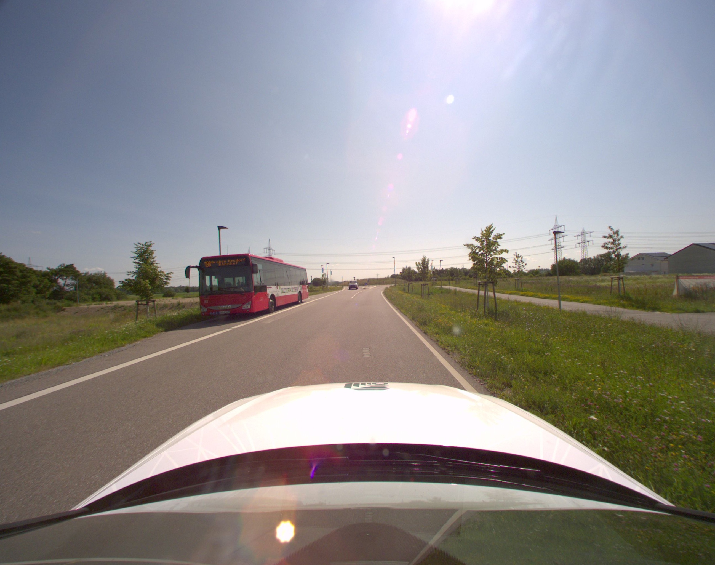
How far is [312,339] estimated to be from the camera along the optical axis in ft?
23.6

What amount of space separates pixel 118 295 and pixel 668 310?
3936 inches

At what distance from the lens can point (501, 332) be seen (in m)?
6.47

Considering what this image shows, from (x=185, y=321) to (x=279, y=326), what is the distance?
5.25m

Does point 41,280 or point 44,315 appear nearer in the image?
point 44,315

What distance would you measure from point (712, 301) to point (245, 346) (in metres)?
27.4

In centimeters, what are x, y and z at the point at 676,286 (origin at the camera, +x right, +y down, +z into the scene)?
(2281, 38, 1944)

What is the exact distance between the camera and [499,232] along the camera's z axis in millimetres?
12519

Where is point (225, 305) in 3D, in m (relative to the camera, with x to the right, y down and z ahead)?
(-6.13, 1.09, 11.94)

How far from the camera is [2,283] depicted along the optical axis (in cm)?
5515

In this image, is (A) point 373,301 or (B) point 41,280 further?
(B) point 41,280

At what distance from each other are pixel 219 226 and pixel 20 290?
75162mm

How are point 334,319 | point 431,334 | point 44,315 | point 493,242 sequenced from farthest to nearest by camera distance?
point 44,315
point 493,242
point 334,319
point 431,334

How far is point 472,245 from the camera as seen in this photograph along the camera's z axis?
12384 mm

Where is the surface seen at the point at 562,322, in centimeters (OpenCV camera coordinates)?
(755, 155, 1012)

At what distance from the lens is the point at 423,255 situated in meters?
26.2

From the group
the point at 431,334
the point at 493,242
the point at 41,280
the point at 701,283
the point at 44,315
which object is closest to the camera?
the point at 431,334

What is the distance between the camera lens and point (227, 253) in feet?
38.3

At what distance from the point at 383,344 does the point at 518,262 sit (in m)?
34.6

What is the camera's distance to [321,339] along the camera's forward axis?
7085 millimetres

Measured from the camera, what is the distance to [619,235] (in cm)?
2025

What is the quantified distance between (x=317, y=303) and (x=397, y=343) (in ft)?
45.5

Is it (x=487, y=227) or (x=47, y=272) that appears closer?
(x=487, y=227)
